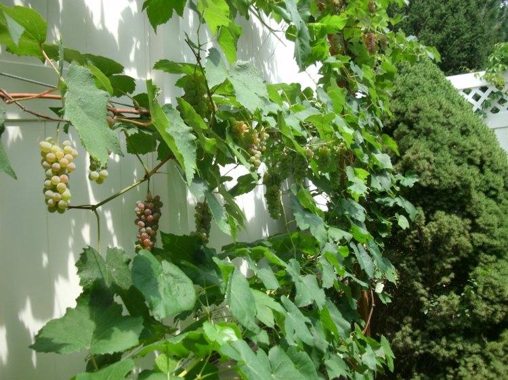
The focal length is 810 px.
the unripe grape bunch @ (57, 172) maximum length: 0.1 m.
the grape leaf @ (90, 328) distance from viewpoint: 1.3 m.
